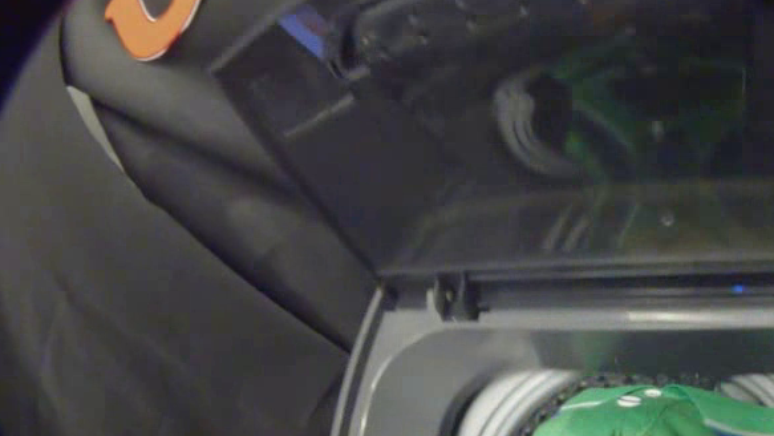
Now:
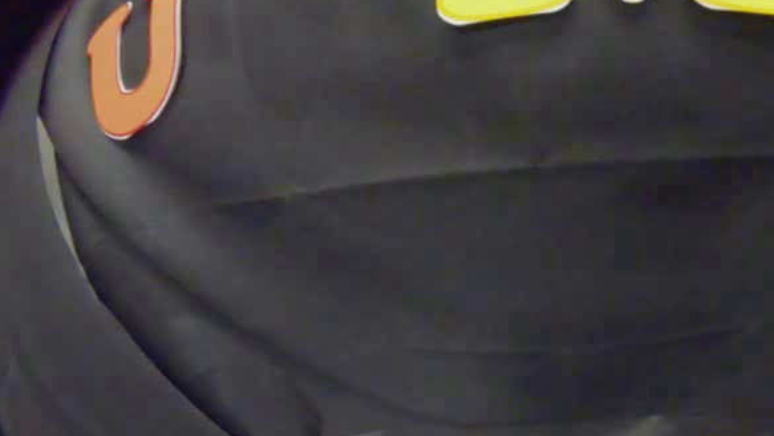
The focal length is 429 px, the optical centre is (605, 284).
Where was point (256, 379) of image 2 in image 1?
[318, 251]
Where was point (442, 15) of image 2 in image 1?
out of view
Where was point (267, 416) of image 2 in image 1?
[334, 291]
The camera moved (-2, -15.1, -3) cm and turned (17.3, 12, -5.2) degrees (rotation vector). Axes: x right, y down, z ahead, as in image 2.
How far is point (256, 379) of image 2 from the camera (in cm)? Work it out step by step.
Match in image 1: (318, 251)
Lens distortion: too large to triangulate
Depth by eye: about 60.3 cm
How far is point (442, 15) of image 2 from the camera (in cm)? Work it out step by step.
Match in image 1: out of view, so can't triangulate
Depth by eye: about 27.1 cm
